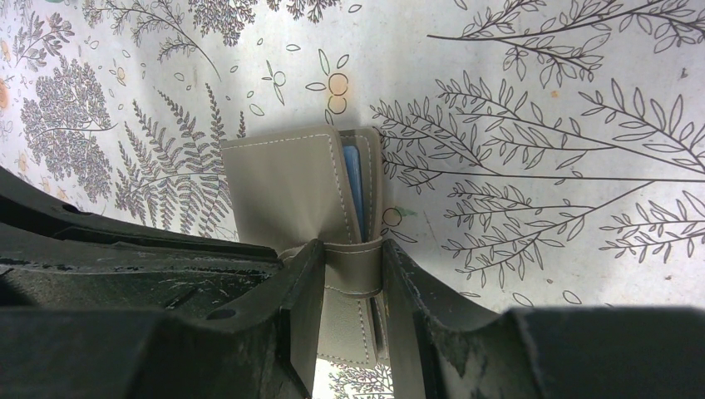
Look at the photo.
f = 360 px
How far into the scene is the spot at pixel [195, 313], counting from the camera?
127 mm.
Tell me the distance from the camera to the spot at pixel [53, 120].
287 mm.
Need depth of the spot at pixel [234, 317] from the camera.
72 mm.
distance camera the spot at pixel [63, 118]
277 mm.
